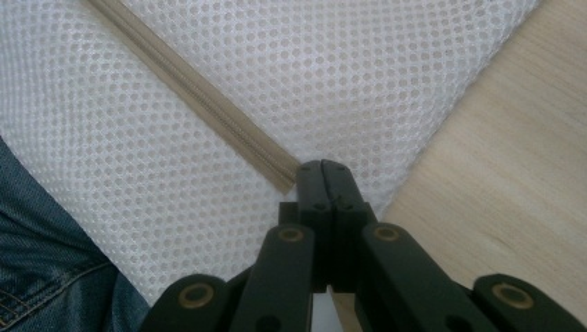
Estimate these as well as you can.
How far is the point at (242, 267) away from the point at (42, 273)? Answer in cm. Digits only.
19.1
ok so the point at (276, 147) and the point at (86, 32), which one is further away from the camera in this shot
point at (86, 32)
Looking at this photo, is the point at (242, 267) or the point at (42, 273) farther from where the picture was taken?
point at (42, 273)
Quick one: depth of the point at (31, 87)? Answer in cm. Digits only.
12.8
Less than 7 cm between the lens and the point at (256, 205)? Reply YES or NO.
NO
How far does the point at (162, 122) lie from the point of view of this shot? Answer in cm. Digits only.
10.1
